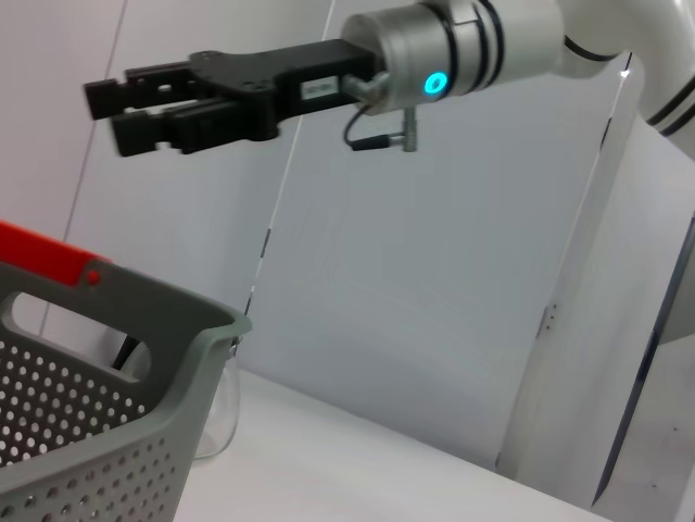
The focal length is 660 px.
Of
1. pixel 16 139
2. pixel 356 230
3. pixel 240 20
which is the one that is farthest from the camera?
pixel 356 230

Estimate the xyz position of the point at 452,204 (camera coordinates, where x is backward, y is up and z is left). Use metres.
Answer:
(-0.854, 0.077, -0.144)

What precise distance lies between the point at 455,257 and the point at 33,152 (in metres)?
0.516

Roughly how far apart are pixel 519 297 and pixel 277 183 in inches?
14.02

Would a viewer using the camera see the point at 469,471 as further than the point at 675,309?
No

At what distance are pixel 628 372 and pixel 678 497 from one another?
2.520 feet

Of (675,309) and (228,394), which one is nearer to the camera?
(228,394)

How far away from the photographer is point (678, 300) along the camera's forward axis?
148.2cm

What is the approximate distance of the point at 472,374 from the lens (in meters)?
0.851

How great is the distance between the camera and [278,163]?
90.8cm

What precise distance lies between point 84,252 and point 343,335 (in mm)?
513

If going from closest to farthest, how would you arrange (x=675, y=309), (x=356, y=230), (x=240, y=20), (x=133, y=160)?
(x=133, y=160), (x=240, y=20), (x=356, y=230), (x=675, y=309)

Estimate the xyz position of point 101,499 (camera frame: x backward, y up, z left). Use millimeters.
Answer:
(-267, -94, 95)

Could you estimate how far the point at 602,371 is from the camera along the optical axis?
892 mm

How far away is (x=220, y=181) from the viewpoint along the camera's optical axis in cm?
79.3

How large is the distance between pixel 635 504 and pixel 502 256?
986 millimetres

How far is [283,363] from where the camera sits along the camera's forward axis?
91.4 centimetres

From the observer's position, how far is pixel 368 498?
24.85 inches

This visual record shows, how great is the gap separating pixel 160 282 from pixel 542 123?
59.4 centimetres

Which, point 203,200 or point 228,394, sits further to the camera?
point 203,200

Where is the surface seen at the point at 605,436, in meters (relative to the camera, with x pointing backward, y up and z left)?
(-0.927, -0.238, -0.367)

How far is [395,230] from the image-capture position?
0.871 m

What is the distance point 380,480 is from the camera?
0.680m
